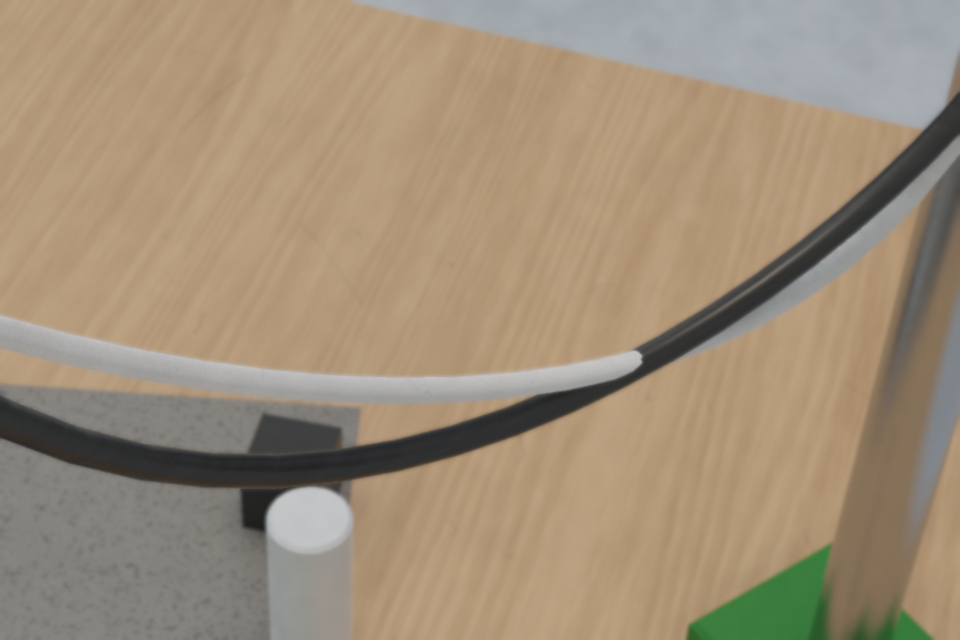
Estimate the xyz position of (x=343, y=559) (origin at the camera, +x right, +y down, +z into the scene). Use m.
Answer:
(-0.043, 0.075, 0.664)

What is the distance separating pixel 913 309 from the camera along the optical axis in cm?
58.0

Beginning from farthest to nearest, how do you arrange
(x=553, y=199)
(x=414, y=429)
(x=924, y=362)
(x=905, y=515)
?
(x=553, y=199) > (x=414, y=429) > (x=905, y=515) > (x=924, y=362)

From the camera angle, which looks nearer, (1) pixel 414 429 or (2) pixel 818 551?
(2) pixel 818 551

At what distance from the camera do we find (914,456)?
0.615 metres

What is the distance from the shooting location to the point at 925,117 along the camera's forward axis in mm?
1982

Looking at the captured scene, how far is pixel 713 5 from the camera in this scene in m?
2.092

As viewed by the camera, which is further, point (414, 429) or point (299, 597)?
point (414, 429)

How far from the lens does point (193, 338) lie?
2.688ft

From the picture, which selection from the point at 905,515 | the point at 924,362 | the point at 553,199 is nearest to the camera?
the point at 924,362

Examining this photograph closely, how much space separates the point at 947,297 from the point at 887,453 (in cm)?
6.5

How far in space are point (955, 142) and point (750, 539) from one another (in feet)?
0.845

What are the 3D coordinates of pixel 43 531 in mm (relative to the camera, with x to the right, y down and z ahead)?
(-153, 74, 747)

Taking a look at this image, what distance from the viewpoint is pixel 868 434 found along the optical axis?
2.040 ft

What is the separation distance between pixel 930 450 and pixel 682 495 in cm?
17.2

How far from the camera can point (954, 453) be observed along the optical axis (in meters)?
0.795

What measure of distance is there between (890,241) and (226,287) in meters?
0.273

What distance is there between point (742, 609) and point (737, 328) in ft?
0.708

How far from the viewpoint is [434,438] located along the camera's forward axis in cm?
47.8

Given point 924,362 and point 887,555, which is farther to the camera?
point 887,555

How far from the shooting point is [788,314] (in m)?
0.844

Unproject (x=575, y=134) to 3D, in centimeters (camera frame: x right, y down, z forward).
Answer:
(4.1, -8.0, 91.8)

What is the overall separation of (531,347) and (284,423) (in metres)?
0.119
